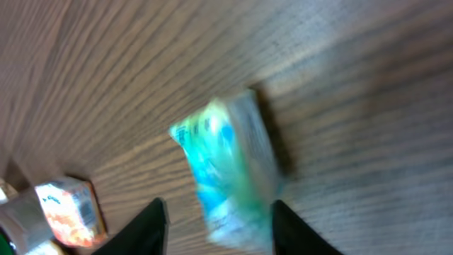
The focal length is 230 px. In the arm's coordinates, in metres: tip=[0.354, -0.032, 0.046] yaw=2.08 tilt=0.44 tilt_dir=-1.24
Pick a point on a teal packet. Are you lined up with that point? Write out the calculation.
Teal packet: at (221, 135)
Spot straight below the gripper: (230, 201)
Gap right in the picture: about -0.008 m
Gap up in the picture: about 0.027 m
Picture right, in the arm's axes = (cos(yaw), sin(yaw)) = (cos(2.08), sin(2.08)) = (-0.487, 0.873)
Picture up, in the arm's axes = (-sin(yaw), cos(yaw)) = (-0.873, -0.487)
Move = gap right * picture right + gap up * picture up = -0.008 * (-0.487, 0.873) + 0.027 * (-0.873, -0.487) = (-0.020, -0.020) m
New position = tip + move = (0.354, -0.032) + (-0.020, -0.020) = (0.334, -0.052) m
Length of the move = sqrt((-0.020)^2 + (-0.020)^2) = 0.028 m
Lined up (within 0.02 m)? 0.028 >= 0.02, so no
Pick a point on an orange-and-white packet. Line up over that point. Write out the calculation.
Orange-and-white packet: at (65, 194)
Spot straight below the gripper: (230, 201)
Gap right in the picture: about -0.189 m
Gap up in the picture: about -0.076 m (measured in the arm's xy plane; from this camera angle, the point appears above the landing spot)
Picture right, in the arm's axes = (cos(yaw), sin(yaw)) = (cos(2.08), sin(2.08)) = (-0.487, 0.873)
Picture up, in the arm's axes = (-sin(yaw), cos(yaw)) = (-0.873, -0.487)
Move = gap right * picture right + gap up * picture up = -0.189 * (-0.487, 0.873) + (-0.076) * (-0.873, -0.487) = (0.158, -0.128) m
New position = tip + move = (0.354, -0.032) + (0.158, -0.128) = (0.512, -0.160) m
Length of the move = sqrt(0.158^2 + (-0.128)^2) = 0.203 m
Lined up already (within 0.02 m)? 0.203 >= 0.02, so no
